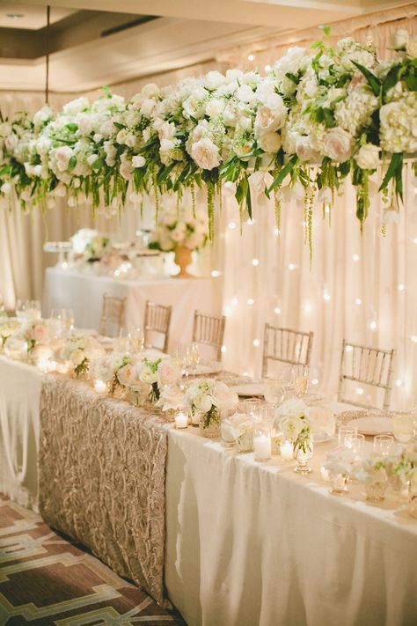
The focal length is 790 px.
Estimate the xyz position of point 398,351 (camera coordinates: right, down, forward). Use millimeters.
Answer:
(1336, 273, 5531)

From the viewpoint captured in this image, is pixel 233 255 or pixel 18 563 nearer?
pixel 18 563

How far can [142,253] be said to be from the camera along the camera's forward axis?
713 cm

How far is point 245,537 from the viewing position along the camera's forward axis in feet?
9.62

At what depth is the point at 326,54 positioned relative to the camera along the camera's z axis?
8.86 feet

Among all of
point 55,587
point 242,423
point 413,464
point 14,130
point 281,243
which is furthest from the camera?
point 281,243

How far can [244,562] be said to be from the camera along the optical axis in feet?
9.62

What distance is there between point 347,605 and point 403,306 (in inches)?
128

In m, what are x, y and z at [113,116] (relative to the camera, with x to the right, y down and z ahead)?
(-0.45, -0.93, 3.71)

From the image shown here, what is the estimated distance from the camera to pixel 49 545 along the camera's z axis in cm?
405

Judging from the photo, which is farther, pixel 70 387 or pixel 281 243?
pixel 281 243

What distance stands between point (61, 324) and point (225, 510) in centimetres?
206

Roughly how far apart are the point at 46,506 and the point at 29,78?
545 cm

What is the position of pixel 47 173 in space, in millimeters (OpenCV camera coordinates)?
(-852, -738, 4168)

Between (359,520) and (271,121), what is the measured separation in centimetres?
135

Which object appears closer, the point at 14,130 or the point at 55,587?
the point at 55,587

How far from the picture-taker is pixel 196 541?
10.5ft

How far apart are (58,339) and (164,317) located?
1.51 meters

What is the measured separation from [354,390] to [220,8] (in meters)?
2.92

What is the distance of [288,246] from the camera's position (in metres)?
6.41

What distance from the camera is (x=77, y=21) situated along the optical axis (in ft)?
21.6

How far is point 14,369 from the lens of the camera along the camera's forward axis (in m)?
4.51

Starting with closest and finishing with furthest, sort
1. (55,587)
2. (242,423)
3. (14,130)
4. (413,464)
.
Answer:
(413,464) < (242,423) < (55,587) < (14,130)
